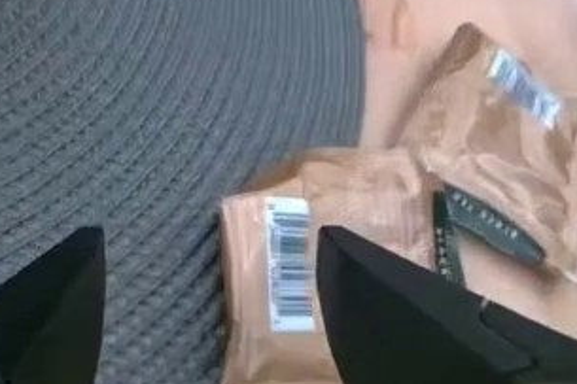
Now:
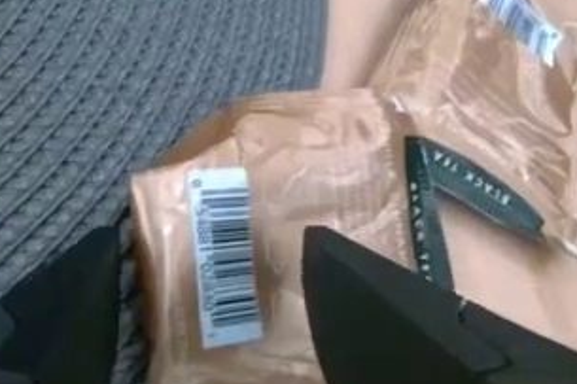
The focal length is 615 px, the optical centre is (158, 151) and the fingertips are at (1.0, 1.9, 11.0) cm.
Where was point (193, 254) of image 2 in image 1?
[266, 259]
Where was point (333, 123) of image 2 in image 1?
[375, 175]
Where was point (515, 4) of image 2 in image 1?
[520, 77]
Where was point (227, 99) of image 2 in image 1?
[288, 146]
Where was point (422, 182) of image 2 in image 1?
[446, 224]
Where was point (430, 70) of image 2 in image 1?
[449, 129]
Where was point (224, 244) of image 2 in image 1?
[289, 255]
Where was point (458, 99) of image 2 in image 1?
[473, 152]
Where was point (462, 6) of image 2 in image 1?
[476, 78]
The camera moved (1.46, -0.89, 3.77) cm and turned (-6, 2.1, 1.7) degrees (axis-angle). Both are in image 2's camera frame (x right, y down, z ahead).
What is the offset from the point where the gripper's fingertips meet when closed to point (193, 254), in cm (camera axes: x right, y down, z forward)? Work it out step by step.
Match in image 1: (266, 259)
Lens distortion: small
Without the rotation = (266, 259) rotated by (6, -2.1, -1.7) degrees = (244, 190)
Disparity in y = 190 - 254 = -64 px
Pixels from centre = 190 - 151 = 39 px
Depth = (focal length * move down - pixels from centre * move ahead) / disparity = (615 * (-0.89) - 39 * 3.77) / (-64) = (-547.35 - 147.03) / (-64) = -694.38 / (-64) = 10.8 cm
Right of the camera = (x - centre x) * depth / focal length = (193 - 158) * 10.8 / 615 = 0.6 cm
Down from the camera = (y - centre y) * depth / focal length = (254 - 151) * 10.8 / 615 = 1.8 cm
From the fingertips = (right, down, depth) - fingertips = (0.6, 1.8, 10.8) - (1.0, 1.9, 11.0) = (-0.4, -0.1, -0.2) cm
Would closing now pinch that exact spot? yes
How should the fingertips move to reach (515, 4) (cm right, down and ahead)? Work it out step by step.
Match in image 1: (520, 77)
Lens distortion: small
Without the rotation = (520, 77) rotated by (6, -2.1, -1.7) degrees = (493, 2)
Disparity in x = 493 - 515 = -22 px
Pixels from centre = 493 - 158 = 335 px
Depth = (focal length * move right - pixels from centre * move ahead) / disparity = (615 * 1.46 - 335 * 3.77) / (-22) = (897.9 - 1262.95) / (-22) = -365.05 / (-22) = 16.6 cm
Right of the camera = (x - centre x) * depth / focal length = (515 - 158) * 16.6 / 615 = 9.6 cm
Down from the camera = (y - centre y) * depth / focal length = (4 - 151) * 16.6 / 615 = -4.0 cm
From the fingertips = (right, down, depth) - fingertips = (9.6, -4.0, 16.6) - (1.0, 1.9, 11.0) = (8.6, -5.9, 5.6) cm
Would closing now pinch that exact spot? no
